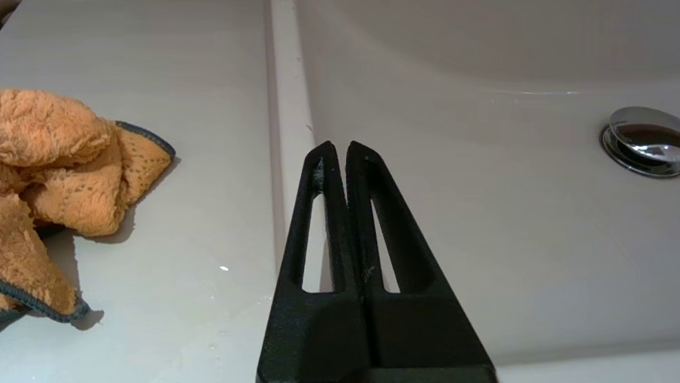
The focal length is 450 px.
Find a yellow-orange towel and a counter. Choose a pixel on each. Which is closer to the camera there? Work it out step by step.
Yellow-orange towel: at (5, 199), depth ≈ 19.4 cm
Counter: at (185, 95), depth ≈ 31.7 cm
Depths: 19.4 < 31.7
Closer to the camera: yellow-orange towel
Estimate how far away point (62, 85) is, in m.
0.32
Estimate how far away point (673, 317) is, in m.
0.26
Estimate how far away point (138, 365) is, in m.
0.20
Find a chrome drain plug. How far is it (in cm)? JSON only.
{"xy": [652, 139], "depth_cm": 35.5}
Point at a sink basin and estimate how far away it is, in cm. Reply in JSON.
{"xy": [479, 61], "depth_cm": 39.3}
